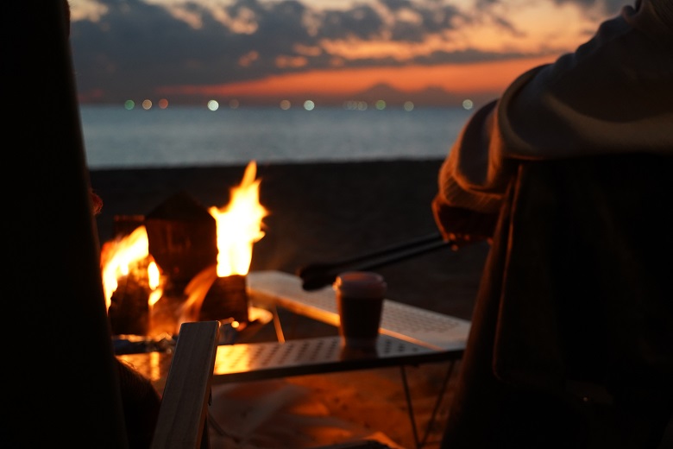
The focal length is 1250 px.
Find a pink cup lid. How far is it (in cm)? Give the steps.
Location: (361, 284)
Endpoints: (334, 282), (386, 287)
Apparent size = √((386 − 334)² + (287 − 282)²) = 52 px
Physical size ≈ 8.3 cm
Distance from the camera = focal length × physical size / apparent size = 1250 × 8.3 / 52 = 199.5 cm
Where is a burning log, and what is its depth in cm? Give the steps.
Location: (181, 238)
Endpoints: (176, 194), (187, 282)
Apparent size = √((187 − 176)² + (282 − 194)²) = 89 px
Physical size ≈ 15.7 cm
Distance from the camera = focal length × physical size / apparent size = 1250 × 15.7 / 89 = 220.5 cm
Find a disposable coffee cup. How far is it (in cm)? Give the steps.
Location: (360, 307)
Endpoints: (359, 348), (360, 271)
Apparent size = √((360 − 359)² + (348 − 271)²) = 77 px
Physical size ≈ 12.2 cm
Distance from the camera = focal length × physical size / apparent size = 1250 × 12.2 / 77 = 198.1 cm
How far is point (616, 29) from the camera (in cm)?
166.0
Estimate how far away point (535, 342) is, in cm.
165.8
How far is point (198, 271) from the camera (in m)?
2.22
